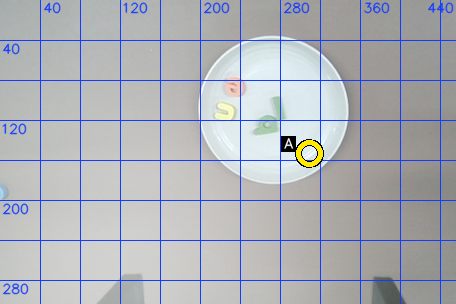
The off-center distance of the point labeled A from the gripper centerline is 0.045 m right.
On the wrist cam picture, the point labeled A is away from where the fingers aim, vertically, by 0.003 m up.
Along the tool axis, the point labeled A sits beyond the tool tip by 0.382 m.
